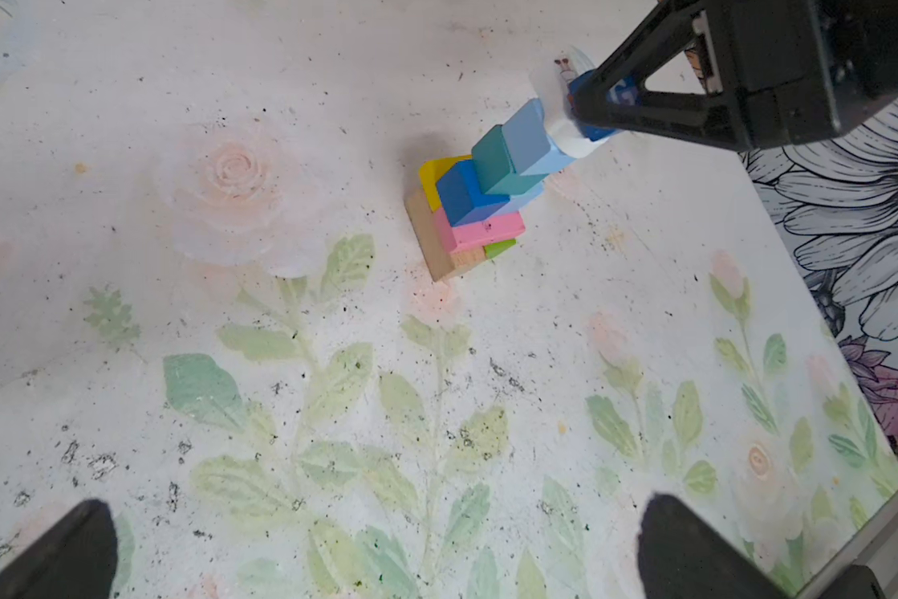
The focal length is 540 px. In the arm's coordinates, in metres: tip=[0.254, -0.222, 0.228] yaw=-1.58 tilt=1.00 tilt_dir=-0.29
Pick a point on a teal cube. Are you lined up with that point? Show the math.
Teal cube: pixel (493, 159)
Spot straight below the gripper: (201, 529)
Gap right in the picture ≈ 0.126 m
Gap up in the picture ≈ 0.178 m
Picture right, in the arm's axes = (cos(yaw), sin(yaw)) = (cos(-1.58), sin(-1.58)) = (-0.009, -1.000)
Picture up, in the arm's axes = (-sin(yaw), cos(yaw)) = (1.000, -0.009)
Move = gap right × picture right + gap up × picture up = 0.126 × (-0.009, -1.000) + 0.178 × (1.000, -0.009) = (0.177, -0.128) m
Target = tip + move = (0.254, -0.222) + (0.177, -0.128) = (0.431, -0.350) m
Length of the move = √(0.177² + (-0.128)²) = 0.218 m
Lined up (within 0.02 m)? 0.218 ≥ 0.02, so no
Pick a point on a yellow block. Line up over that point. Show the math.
Yellow block: pixel (435, 166)
Spot straight below the gripper: (201, 529)
Gap right in the picture ≈ 0.115 m
Gap up in the picture ≈ 0.200 m
Picture right, in the arm's axes = (cos(yaw), sin(yaw)) = (cos(-1.58), sin(-1.58)) = (-0.009, -1.000)
Picture up, in the arm's axes = (-sin(yaw), cos(yaw)) = (1.000, -0.009)
Move = gap right × picture right + gap up × picture up = 0.115 × (-0.009, -1.000) + 0.200 × (1.000, -0.009) = (0.199, -0.117) m
Target = tip + move = (0.254, -0.222) + (0.199, -0.117) = (0.453, -0.339) m
Length of the move = √(0.199² + (-0.117)²) = 0.231 m
Lined up before the move (within 0.02 m)? 0.231 ≥ 0.02, so no
